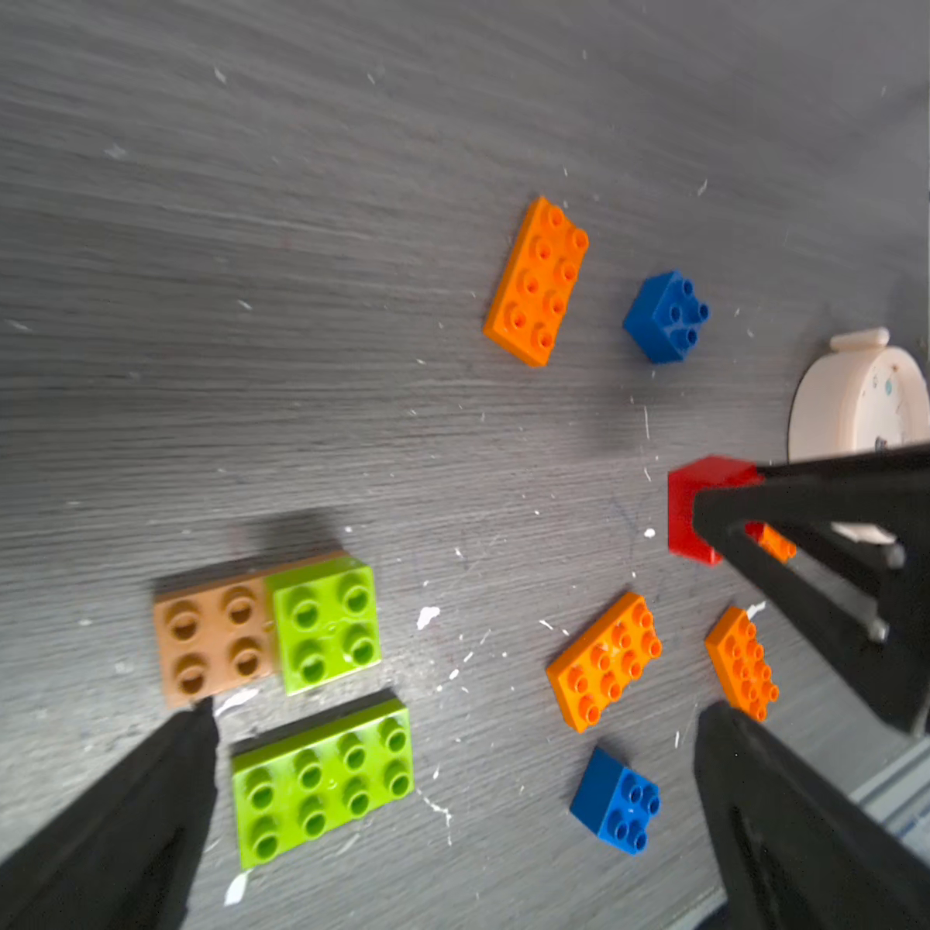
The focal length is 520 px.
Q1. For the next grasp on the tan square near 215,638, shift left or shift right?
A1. Left

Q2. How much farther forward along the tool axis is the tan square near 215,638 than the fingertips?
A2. Approx. 2.4 in

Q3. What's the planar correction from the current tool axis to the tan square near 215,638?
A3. 2.9 in to the left, then 1.5 in down

